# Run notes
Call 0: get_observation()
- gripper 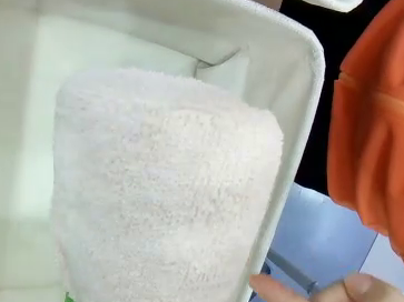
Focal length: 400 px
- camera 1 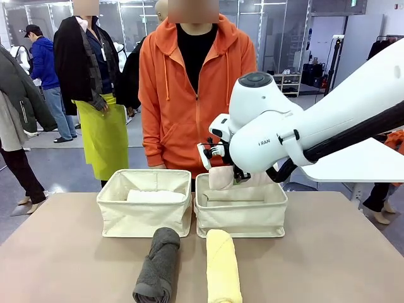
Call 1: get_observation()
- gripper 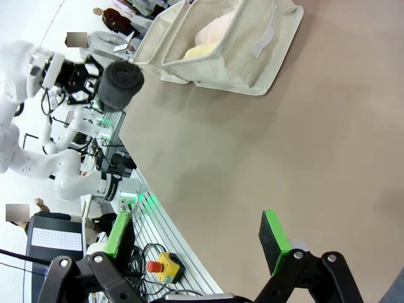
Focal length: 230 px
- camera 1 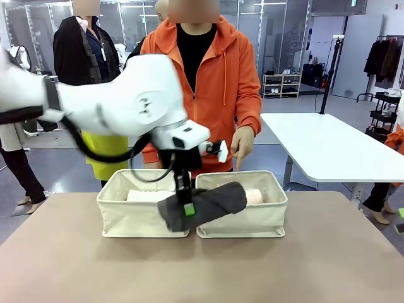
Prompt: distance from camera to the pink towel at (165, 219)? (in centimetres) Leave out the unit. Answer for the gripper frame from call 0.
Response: 9.5

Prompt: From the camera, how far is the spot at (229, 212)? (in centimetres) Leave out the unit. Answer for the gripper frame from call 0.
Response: 9.9

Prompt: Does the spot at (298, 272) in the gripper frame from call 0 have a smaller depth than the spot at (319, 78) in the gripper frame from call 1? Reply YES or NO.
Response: NO

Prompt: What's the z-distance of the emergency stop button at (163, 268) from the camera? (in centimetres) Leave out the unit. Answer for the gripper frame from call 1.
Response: 63.3

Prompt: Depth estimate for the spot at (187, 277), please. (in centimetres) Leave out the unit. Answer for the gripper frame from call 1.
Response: 62.5

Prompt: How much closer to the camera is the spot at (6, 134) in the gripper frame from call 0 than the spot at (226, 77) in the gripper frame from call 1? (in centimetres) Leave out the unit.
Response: 11.3

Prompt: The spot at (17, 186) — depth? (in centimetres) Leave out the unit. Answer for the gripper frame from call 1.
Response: 282.5

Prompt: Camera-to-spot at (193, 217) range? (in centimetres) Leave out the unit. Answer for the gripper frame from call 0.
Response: 9.6

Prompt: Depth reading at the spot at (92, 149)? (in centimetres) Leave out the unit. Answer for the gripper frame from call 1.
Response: 247.2

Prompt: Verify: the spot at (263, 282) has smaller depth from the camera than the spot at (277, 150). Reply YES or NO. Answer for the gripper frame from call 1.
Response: YES

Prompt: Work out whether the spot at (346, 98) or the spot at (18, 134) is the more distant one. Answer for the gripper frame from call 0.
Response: spot at (346, 98)

